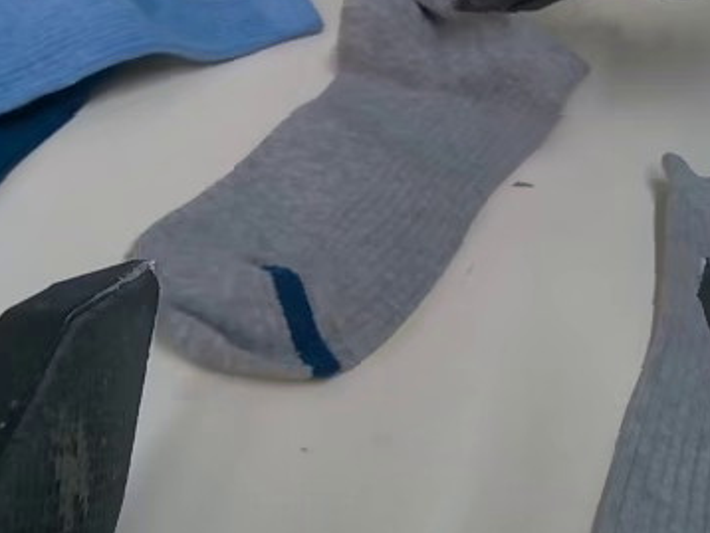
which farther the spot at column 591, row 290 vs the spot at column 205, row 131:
the spot at column 205, row 131
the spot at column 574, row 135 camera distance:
278 mm
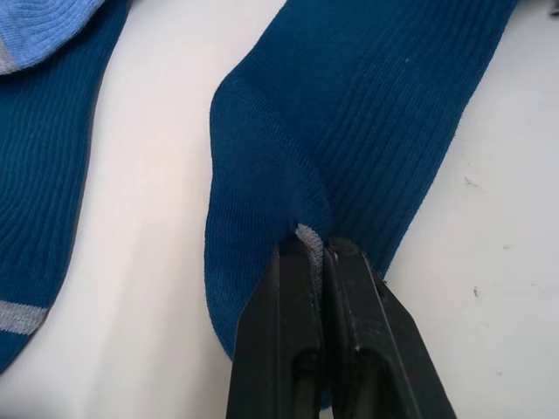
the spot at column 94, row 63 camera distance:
155 mm
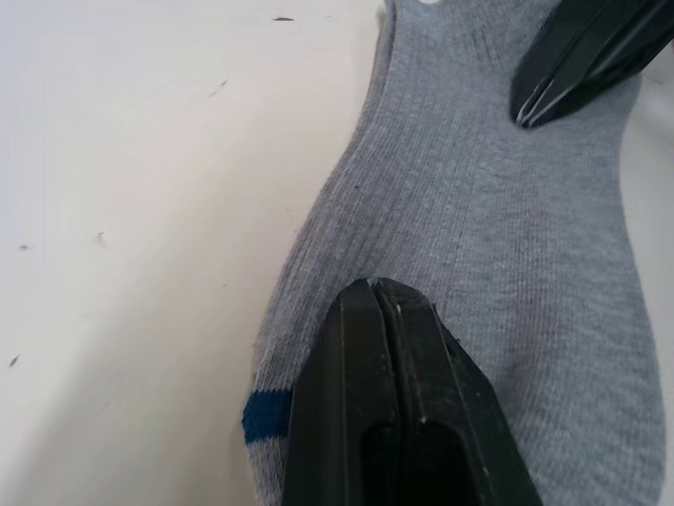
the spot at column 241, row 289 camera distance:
92 mm
